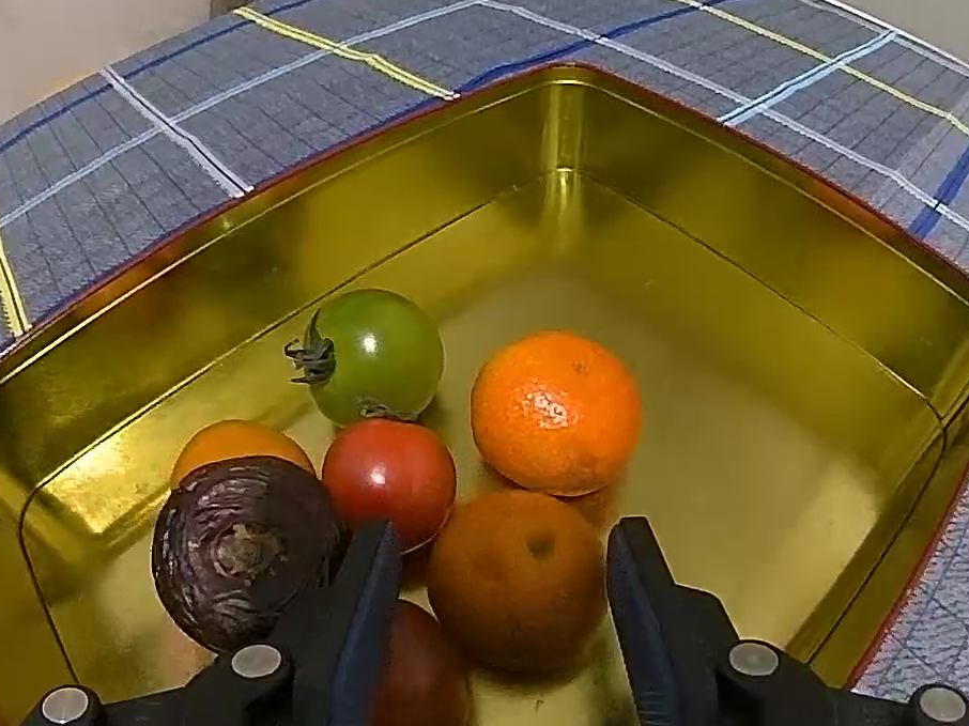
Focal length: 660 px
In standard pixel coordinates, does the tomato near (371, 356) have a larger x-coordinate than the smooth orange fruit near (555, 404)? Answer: no
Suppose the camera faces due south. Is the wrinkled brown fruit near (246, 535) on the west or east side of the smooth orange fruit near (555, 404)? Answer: east
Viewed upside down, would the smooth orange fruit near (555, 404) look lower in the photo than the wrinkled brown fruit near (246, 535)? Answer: yes
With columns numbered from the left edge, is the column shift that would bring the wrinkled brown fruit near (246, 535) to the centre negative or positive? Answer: positive
